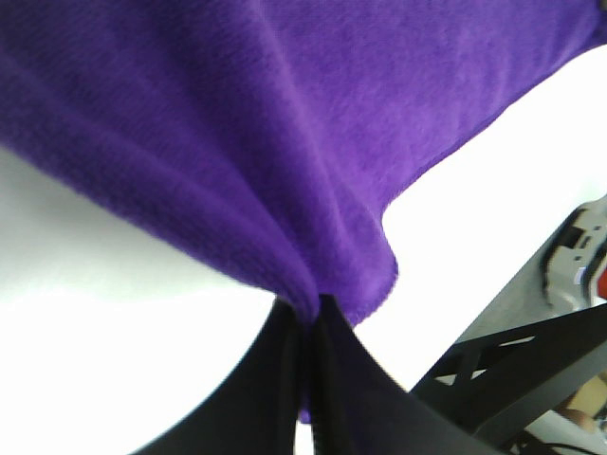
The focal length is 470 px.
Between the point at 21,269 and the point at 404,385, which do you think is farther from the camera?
the point at 404,385

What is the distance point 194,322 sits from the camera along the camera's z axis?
5.84 inches

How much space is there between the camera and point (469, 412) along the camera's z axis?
0.382 metres

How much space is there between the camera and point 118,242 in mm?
122

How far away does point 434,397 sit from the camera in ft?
1.320

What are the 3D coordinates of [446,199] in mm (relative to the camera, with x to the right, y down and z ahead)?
(68, -3, 220)

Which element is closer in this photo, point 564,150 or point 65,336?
point 65,336

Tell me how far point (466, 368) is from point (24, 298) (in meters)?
0.409

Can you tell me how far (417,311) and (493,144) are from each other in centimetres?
9.1

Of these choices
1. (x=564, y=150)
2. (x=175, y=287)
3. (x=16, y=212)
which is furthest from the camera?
(x=564, y=150)

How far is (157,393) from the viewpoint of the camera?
14.9 centimetres

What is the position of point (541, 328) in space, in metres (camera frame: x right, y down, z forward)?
(0.223, 0.113, 0.440)

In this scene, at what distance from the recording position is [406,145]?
0.182 m

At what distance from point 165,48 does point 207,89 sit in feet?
0.046

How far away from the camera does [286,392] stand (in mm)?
75

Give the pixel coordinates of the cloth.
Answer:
(285, 142)

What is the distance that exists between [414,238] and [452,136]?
4.8cm

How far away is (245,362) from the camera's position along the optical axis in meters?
0.085
